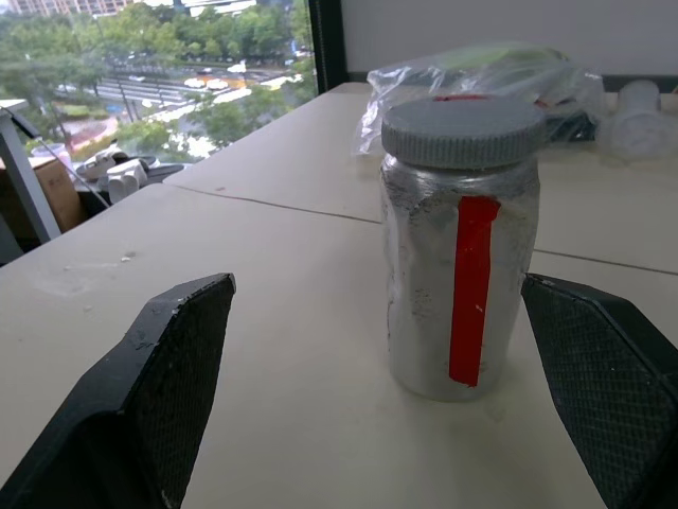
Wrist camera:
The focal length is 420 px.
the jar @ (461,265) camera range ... 107 millimeters
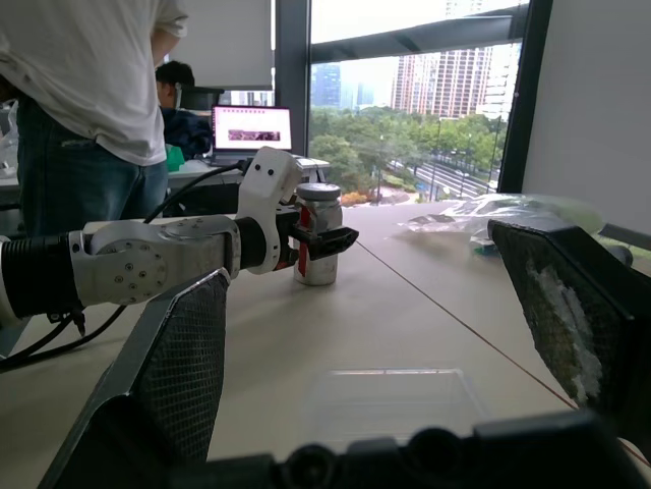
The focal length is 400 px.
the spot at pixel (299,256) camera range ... 457 millimeters
